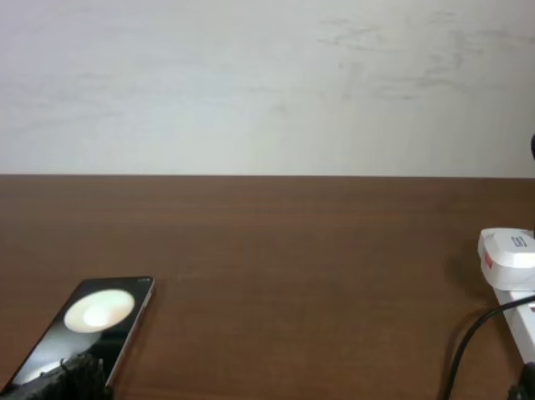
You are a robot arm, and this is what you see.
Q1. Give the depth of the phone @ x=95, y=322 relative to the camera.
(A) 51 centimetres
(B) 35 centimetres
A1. B

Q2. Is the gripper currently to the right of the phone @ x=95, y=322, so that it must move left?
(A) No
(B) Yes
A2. B

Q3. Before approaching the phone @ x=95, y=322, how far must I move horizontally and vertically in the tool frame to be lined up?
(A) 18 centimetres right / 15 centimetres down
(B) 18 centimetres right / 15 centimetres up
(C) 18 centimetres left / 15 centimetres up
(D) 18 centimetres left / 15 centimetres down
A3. D

